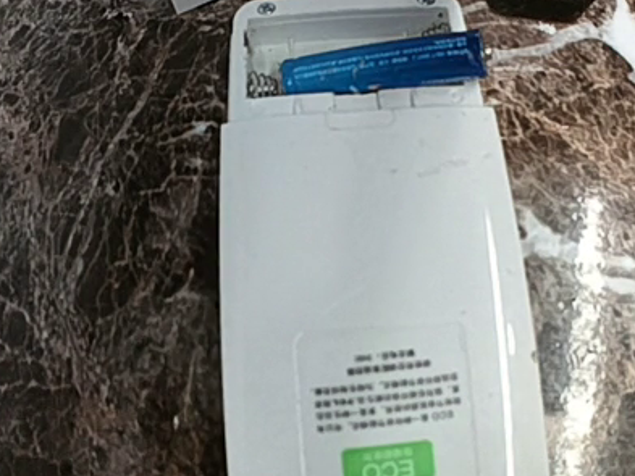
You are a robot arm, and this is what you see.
**Check whether the distance from the camera to the marble table at x=8, y=244 is below 80 millimetres.**
no

**Checking: how far is the surface at x=333, y=8 from my camera right now (mm)? Leave out the unit.**
115

**Range to the remote control at x=380, y=325 (mm)? Leave out the unit.**
91

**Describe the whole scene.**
A white remote control lies face down on a dark brown marbled surface with pale veins. Its battery compartment is open at the top, with a blue battery resting at an angle across it. Upside-down printed text and a green ECO label are visible on the lower part of its back.

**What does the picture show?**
It shows the back of a white remote control with its battery compartment open and a blue battery lying across it, on a dark marbled surface.

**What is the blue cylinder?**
A battery

